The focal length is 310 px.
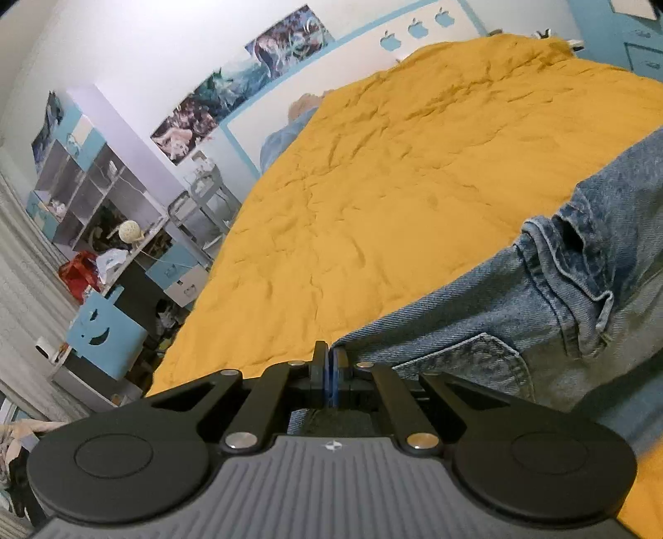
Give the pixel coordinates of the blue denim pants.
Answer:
[539,315]

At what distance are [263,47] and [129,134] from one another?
1007mm

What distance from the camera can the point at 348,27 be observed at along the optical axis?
4.170ft

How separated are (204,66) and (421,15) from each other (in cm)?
125.1

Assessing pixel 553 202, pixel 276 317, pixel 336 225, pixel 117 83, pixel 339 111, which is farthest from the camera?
pixel 117 83

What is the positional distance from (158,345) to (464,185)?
222.9 cm

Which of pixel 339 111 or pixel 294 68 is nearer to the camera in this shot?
pixel 339 111

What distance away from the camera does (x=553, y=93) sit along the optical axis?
1.798ft

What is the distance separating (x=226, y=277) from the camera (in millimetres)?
739

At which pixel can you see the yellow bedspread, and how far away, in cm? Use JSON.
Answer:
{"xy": [394, 187], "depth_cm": 65.5}

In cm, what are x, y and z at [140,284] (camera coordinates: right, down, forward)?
(-132.7, 6.0, 187.9)

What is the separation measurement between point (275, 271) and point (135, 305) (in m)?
1.764

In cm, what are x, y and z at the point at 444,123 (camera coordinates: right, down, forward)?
(31.9, -42.8, 75.9)

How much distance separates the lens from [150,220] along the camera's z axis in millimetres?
1848

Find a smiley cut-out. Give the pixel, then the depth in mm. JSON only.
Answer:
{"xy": [103, 336], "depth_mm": 1350}

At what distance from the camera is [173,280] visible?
6.025 ft

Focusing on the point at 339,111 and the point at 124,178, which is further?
the point at 124,178

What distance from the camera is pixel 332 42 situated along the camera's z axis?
1.327 meters

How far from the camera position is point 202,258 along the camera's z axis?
68.41 inches

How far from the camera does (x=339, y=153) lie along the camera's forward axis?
97.0 centimetres
